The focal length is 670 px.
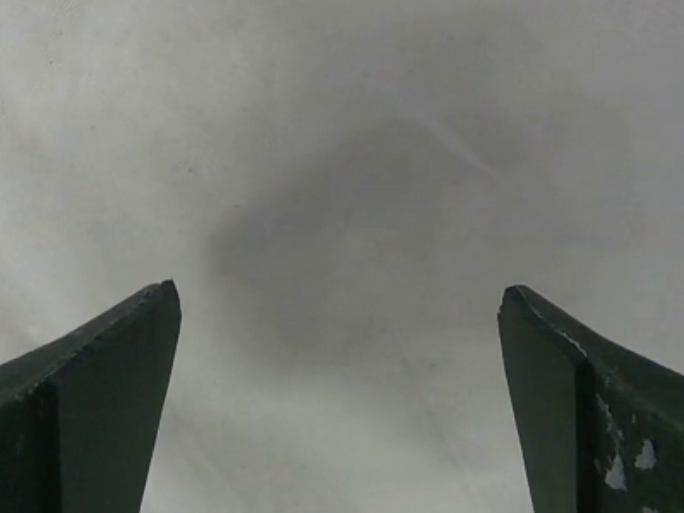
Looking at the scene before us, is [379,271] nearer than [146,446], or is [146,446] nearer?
[146,446]

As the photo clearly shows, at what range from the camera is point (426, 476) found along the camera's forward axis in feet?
0.631

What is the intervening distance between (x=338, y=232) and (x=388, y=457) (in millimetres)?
67

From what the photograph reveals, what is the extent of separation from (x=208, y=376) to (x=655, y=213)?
12.4 centimetres

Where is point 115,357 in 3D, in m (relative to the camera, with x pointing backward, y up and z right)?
(-0.115, -0.017, -0.038)

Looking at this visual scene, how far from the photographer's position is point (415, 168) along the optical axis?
0.163 metres

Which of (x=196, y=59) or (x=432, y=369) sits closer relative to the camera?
(x=196, y=59)

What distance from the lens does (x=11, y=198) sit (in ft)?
0.566

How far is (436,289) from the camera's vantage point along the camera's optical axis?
0.173 meters

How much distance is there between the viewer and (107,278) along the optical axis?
179 mm

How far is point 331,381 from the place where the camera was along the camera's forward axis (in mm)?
184

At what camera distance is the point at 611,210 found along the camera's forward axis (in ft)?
0.535

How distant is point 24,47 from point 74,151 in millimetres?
27

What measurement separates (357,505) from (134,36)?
14.0 centimetres

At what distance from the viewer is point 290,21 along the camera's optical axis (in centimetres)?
15.3

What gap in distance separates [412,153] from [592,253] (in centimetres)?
5.2

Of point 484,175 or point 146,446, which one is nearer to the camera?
point 146,446

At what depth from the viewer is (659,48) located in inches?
5.88

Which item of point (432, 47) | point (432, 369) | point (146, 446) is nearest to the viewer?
point (146, 446)

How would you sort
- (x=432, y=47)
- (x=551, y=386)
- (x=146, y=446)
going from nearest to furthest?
(x=551, y=386) < (x=146, y=446) < (x=432, y=47)

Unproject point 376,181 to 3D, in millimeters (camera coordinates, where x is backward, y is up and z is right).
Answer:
(-164, 19, 9)

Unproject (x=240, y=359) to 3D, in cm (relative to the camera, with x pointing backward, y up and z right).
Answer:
(-18.4, -2.7, -2.7)

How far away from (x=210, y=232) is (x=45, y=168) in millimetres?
44
